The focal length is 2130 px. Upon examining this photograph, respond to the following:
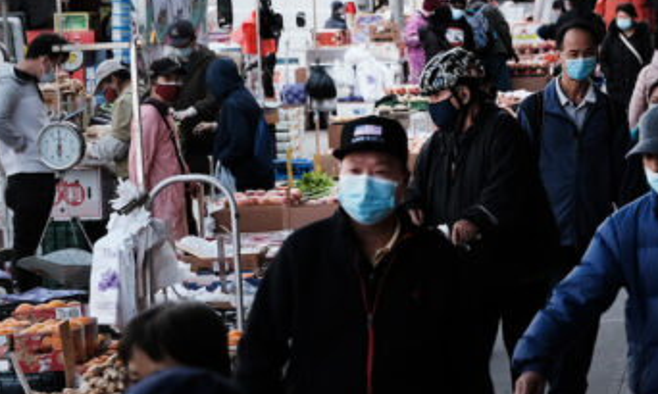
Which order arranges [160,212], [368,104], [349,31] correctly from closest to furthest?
[160,212] < [368,104] < [349,31]

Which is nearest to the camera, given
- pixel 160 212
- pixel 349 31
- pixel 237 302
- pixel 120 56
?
pixel 237 302

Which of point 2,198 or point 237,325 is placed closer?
point 237,325

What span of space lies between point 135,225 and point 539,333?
11.5 ft

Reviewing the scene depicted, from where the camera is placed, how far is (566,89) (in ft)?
31.7

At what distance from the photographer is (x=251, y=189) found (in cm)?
1477

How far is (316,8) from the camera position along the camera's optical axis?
3010cm

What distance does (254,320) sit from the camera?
5795 millimetres

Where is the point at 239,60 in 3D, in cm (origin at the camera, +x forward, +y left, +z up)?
(2301, 96, 147)

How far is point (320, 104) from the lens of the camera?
20079mm

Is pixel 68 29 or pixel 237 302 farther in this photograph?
pixel 68 29

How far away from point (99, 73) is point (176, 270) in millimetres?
5100

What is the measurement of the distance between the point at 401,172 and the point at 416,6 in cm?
3285

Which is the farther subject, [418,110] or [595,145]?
[418,110]

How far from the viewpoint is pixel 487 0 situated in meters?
30.6

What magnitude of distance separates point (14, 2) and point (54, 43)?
1173 centimetres

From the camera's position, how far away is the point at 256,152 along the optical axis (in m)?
14.7

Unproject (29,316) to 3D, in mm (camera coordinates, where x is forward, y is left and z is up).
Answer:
(10768, 1506, -601)

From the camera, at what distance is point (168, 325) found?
173 inches

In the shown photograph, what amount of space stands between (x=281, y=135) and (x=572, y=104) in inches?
362

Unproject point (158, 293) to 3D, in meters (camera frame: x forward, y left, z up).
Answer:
(10.07, 0.80, -0.45)

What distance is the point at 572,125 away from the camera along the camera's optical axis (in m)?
9.66

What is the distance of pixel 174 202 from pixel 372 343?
705 centimetres
